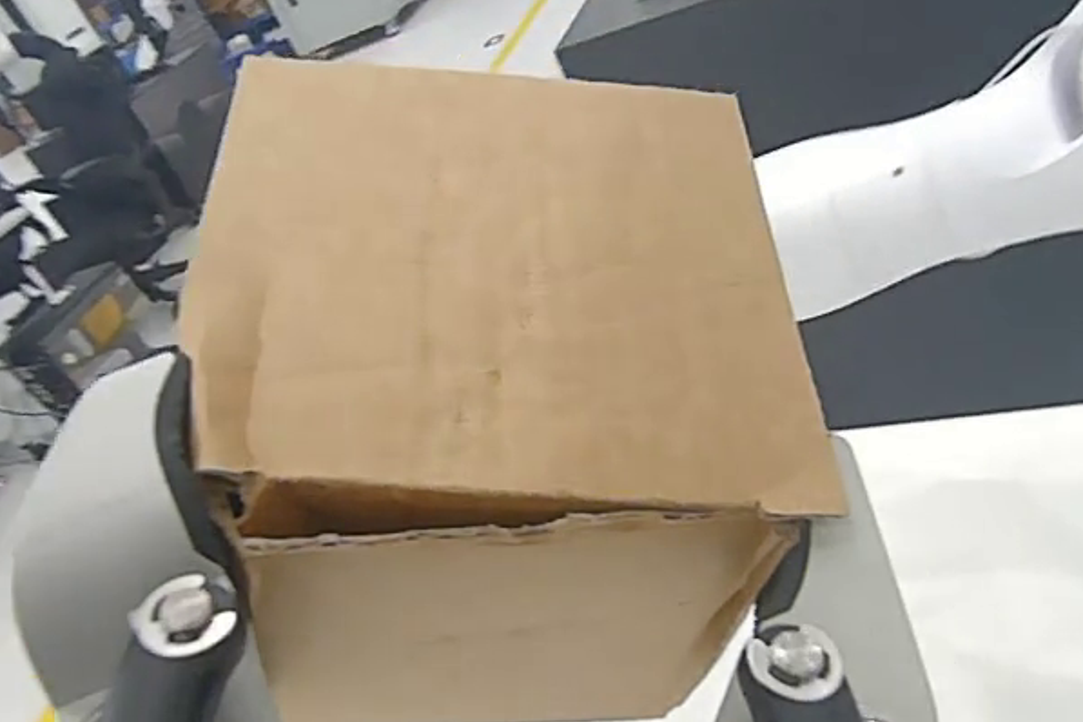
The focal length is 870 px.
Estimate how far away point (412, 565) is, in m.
0.110
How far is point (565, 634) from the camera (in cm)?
12.8
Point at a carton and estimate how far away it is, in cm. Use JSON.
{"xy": [494, 331], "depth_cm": 11.1}
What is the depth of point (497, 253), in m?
0.118
